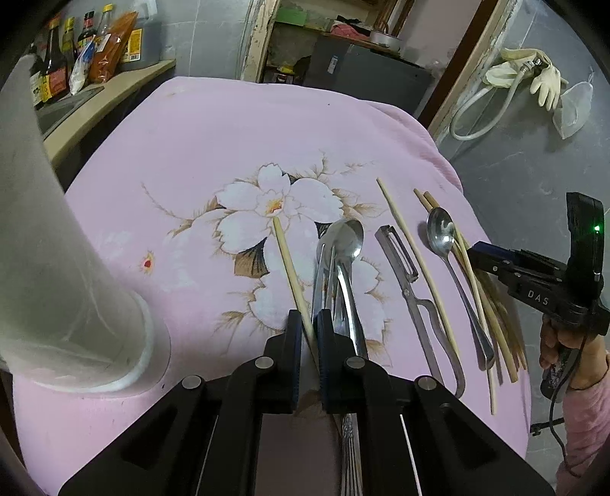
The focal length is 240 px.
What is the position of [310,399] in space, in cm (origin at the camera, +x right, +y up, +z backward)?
(0.2, -7.4, -10.6)

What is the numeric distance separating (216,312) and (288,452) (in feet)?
0.280

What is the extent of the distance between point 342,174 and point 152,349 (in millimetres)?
212

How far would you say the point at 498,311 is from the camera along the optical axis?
0.174 meters

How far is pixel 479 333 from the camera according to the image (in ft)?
0.494

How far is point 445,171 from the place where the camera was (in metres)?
0.295

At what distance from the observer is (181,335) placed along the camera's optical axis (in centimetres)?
10.7

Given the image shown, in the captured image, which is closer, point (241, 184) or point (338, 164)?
point (241, 184)

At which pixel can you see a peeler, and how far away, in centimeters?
(410, 282), 17.0 centimeters

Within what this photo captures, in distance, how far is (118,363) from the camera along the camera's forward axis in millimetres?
62

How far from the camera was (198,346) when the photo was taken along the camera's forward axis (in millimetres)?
107

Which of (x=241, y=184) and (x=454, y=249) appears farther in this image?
(x=454, y=249)

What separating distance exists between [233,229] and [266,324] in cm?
6.7

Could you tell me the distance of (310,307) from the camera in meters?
0.134

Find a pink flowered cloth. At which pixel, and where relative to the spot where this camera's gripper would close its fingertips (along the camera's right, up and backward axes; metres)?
(236, 145), offset (-0.067, 0.143, -0.072)

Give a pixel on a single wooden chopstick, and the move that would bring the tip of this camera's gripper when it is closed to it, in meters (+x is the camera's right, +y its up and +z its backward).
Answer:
[287,260], offset (-0.012, 0.033, -0.018)

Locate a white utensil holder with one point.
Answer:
(50, 275)

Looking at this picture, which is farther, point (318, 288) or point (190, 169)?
point (190, 169)

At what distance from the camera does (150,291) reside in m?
0.114

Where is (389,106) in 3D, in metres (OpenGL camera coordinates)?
(0.150, 0.274, -0.341)

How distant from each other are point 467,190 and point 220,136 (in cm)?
90.9
